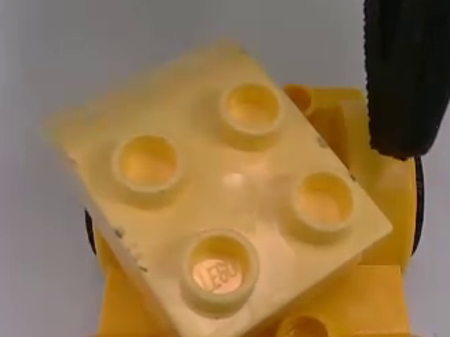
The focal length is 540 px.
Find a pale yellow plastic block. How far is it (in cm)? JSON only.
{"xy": [226, 207], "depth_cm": 7.2}
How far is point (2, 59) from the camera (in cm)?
14.4
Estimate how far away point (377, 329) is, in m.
0.089
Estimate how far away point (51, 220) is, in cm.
12.0
